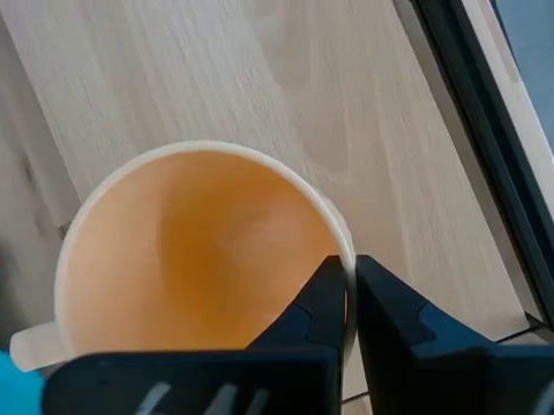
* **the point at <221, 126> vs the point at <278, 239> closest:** point at <278, 239>
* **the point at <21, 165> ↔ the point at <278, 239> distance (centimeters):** 23.2
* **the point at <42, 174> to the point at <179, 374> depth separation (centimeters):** 24.1
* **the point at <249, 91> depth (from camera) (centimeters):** 21.1
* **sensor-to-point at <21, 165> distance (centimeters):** 28.0
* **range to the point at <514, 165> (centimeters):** 19.6
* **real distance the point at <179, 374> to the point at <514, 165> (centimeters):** 21.7
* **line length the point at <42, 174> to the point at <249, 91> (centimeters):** 16.8
